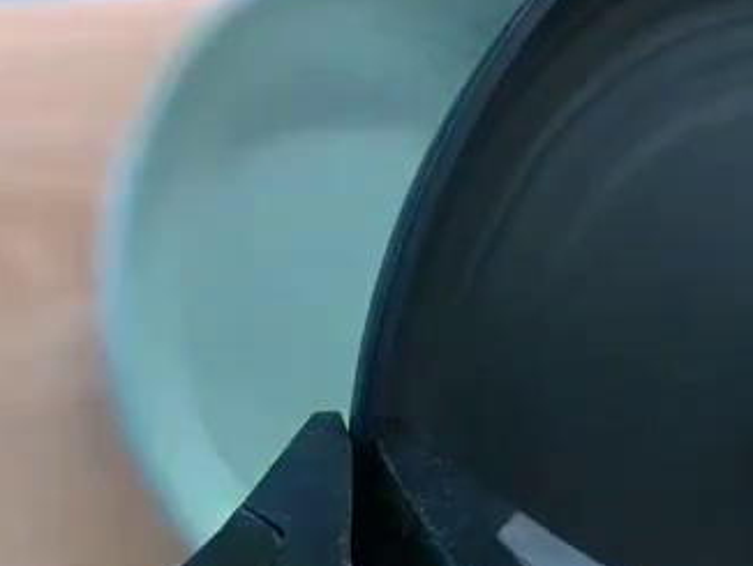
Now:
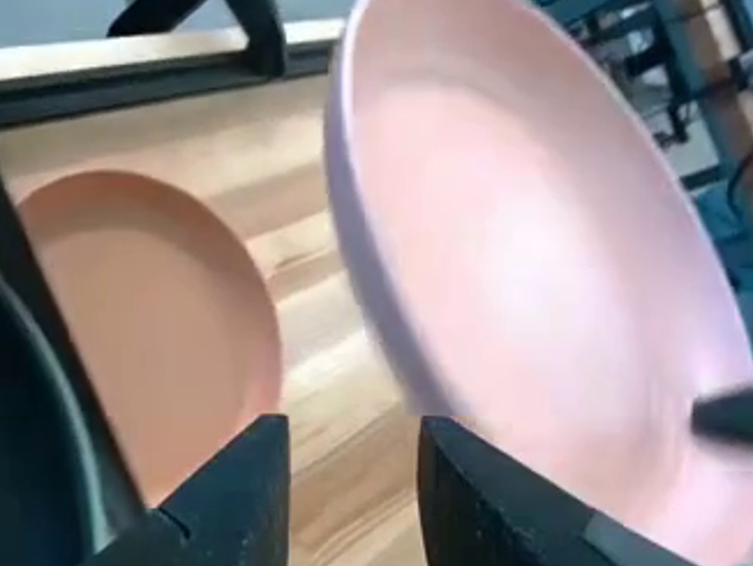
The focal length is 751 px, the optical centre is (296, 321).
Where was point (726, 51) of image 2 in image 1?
out of view
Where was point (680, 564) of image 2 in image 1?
on the gripper
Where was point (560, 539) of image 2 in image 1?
on the gripper
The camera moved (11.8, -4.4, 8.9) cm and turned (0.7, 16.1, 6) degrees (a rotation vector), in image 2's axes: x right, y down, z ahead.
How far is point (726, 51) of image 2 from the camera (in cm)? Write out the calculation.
Match in image 1: out of view, so can't triangulate
Estimated depth ≈ 135.9 cm
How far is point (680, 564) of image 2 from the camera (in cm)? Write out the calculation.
Match in image 1: it moves with the camera, so can't triangulate
Estimated depth ≈ 6.5 cm
